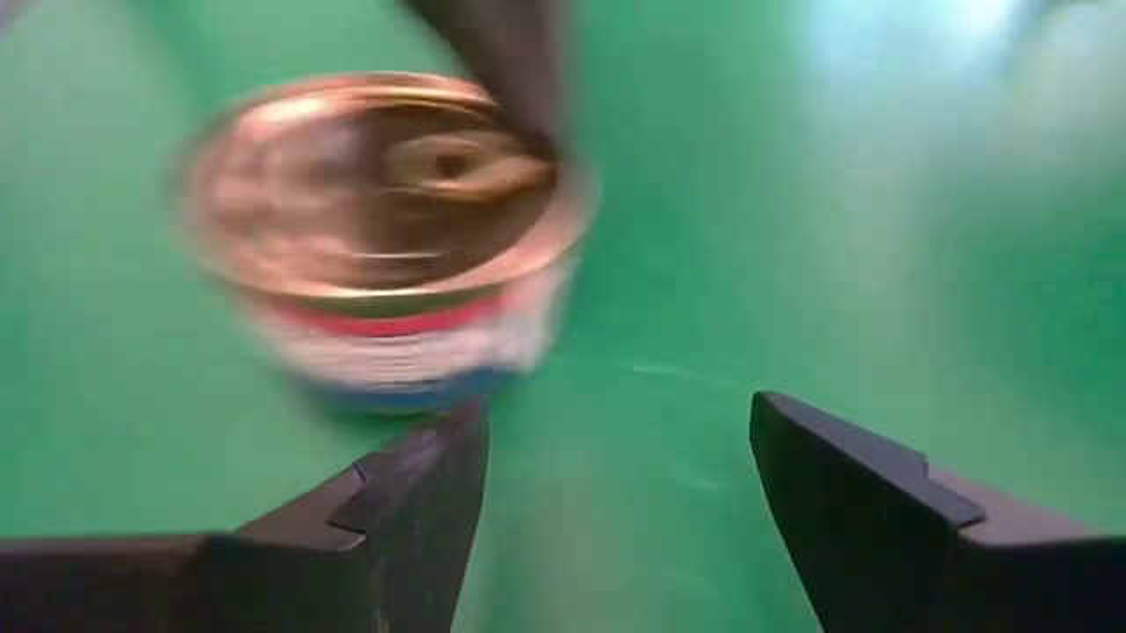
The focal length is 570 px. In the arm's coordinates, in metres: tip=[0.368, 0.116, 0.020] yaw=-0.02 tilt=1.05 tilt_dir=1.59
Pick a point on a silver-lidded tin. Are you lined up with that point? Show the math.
Silver-lidded tin: pixel (384, 227)
Spot straight below the gripper: (631, 474)
Error right in the picture ≈ -0.054 m
Error up in the picture ≈ 0.043 m
Picture right, in the arm's axes = (cos(yaw), sin(yaw)) = (cos(-0.02), sin(-0.02)) = (1.000, -0.020)
Picture up, in the arm's axes = (-sin(yaw), cos(yaw)) = (0.020, 1.000)
Move = error right · picture right + error up · picture up = -0.054 · (1.000, -0.020) + 0.043 · (0.020, 1.000) = (-0.053, 0.044) m
Goal = tip + move = (0.368, 0.116) + (-0.053, 0.044) = (0.315, 0.160) m
Length of the move = √((-0.053)² + 0.044²) = 0.069 m
Lined up (within 0.02 m)? 0.069 ≥ 0.02, so no
